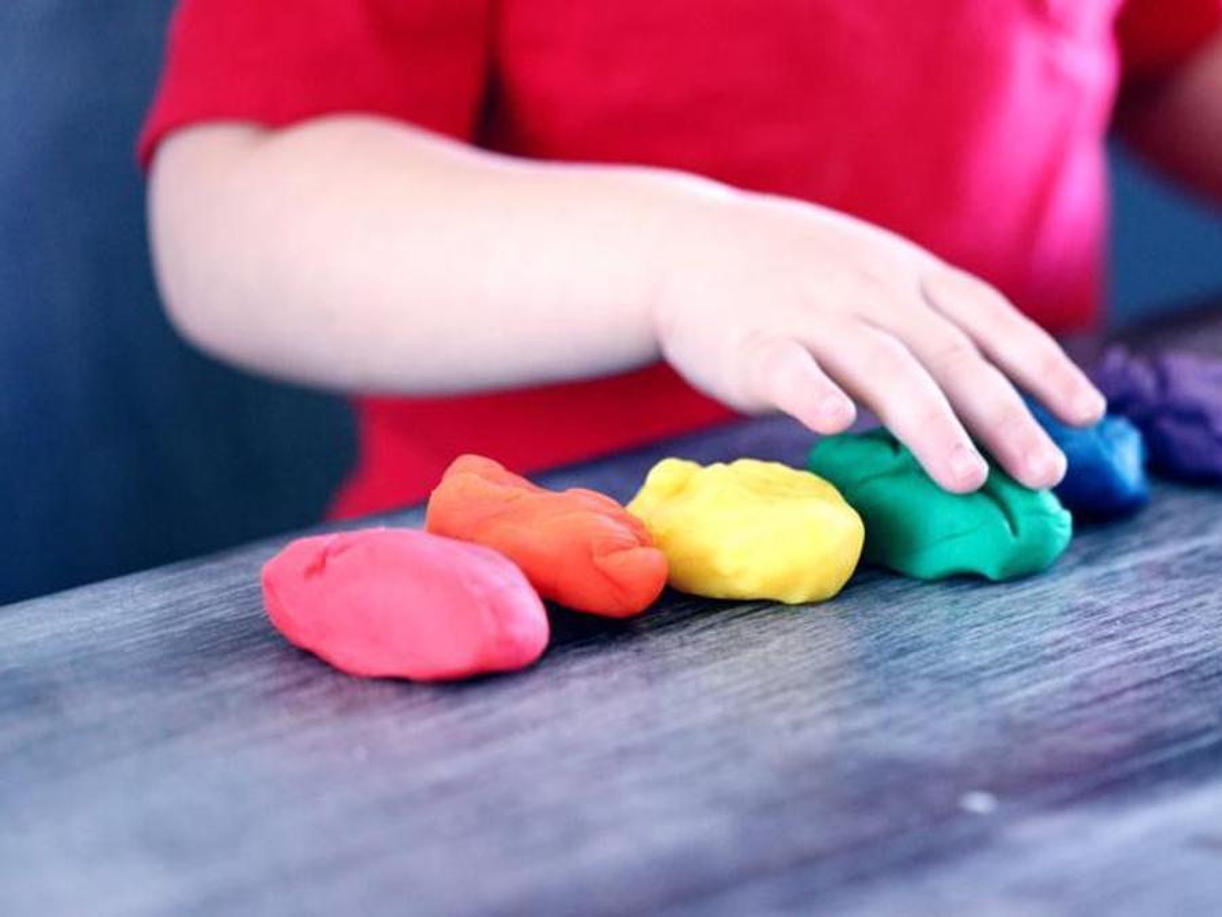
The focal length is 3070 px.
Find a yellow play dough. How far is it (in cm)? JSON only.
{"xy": [750, 530], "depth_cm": 76.0}
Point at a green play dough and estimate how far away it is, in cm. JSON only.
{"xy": [938, 514], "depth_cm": 78.3}
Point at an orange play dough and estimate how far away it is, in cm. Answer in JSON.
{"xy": [551, 537], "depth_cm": 75.2}
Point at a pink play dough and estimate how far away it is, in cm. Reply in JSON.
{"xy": [405, 603], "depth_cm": 72.0}
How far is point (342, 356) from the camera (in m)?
0.936
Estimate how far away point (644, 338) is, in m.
0.876
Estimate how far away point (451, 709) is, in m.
0.706
